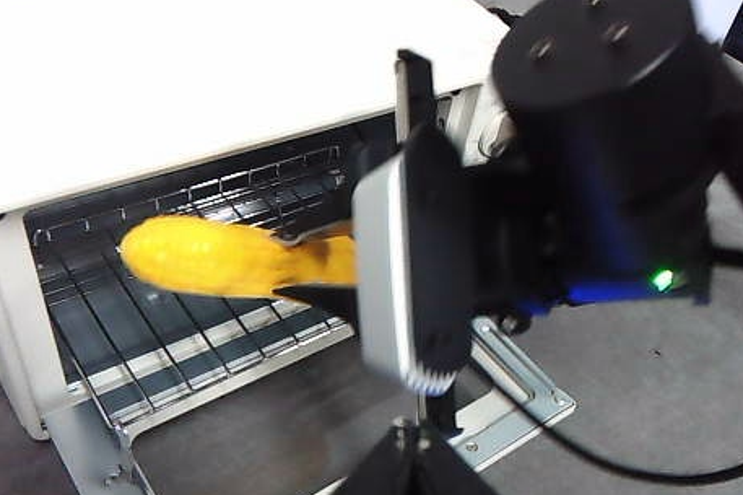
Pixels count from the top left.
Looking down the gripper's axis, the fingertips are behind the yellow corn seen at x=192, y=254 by 17.9 centimeters.
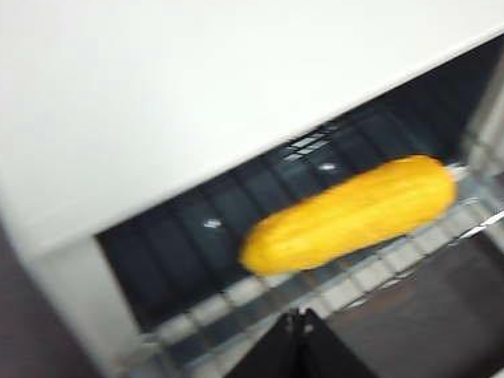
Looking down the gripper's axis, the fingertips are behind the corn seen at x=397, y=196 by 22.5 centimeters.
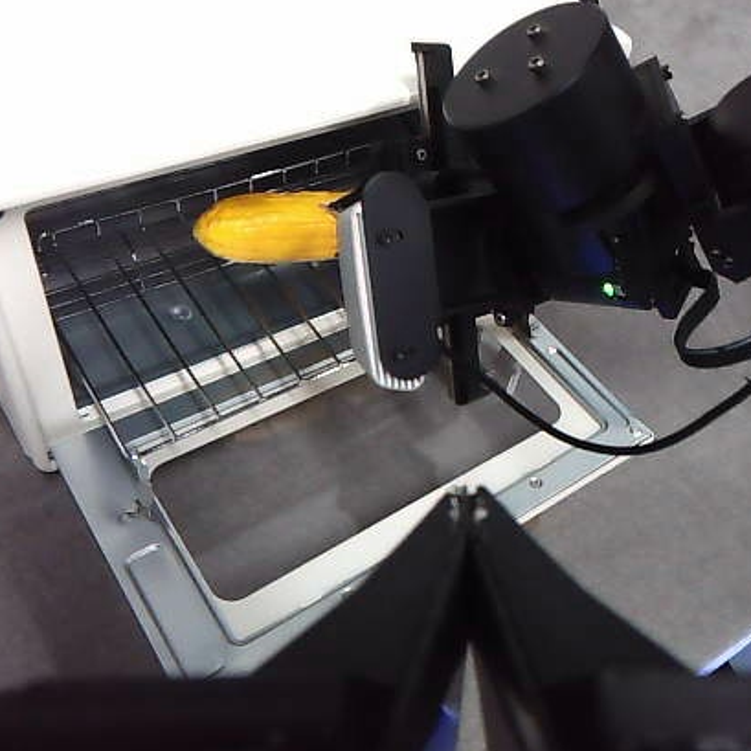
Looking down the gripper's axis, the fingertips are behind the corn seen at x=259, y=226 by 23.5 centimeters.
